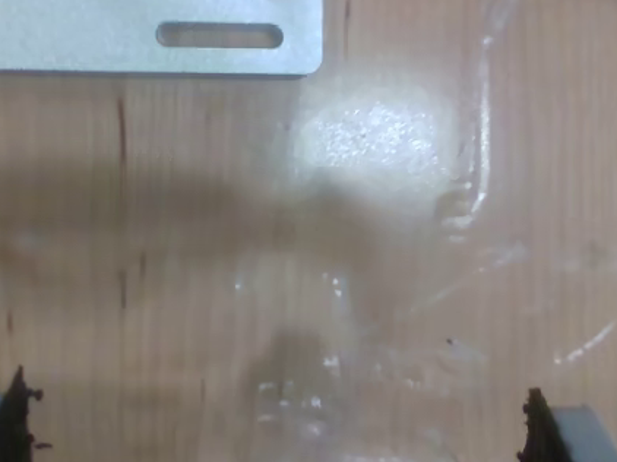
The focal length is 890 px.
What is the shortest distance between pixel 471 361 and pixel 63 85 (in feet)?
0.432

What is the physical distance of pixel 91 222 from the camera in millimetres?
228

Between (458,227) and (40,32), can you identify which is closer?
(40,32)

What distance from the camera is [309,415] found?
241 millimetres

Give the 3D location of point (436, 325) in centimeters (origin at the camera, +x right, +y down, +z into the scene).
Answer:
(3.5, 2.6, 24.6)

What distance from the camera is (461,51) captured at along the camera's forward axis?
9.58 inches

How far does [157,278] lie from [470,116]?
0.095 metres

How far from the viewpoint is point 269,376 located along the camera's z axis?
0.238 meters

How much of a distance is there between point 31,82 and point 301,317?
0.306 ft

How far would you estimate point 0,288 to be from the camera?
0.740 ft

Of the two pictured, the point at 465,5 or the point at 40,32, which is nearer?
the point at 40,32

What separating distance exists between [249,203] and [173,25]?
50 mm

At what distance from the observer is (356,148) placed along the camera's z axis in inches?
9.44

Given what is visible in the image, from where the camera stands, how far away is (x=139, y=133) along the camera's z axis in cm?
22.9

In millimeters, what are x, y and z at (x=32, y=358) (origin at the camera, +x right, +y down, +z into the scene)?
(-70, 33, 228)

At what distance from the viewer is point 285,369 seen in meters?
0.239

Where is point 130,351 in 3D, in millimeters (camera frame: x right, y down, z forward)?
(-46, 31, 232)

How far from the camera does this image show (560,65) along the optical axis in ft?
0.815

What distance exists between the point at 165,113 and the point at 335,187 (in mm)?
49

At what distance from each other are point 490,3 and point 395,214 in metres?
0.064

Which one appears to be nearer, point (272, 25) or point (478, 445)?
point (272, 25)
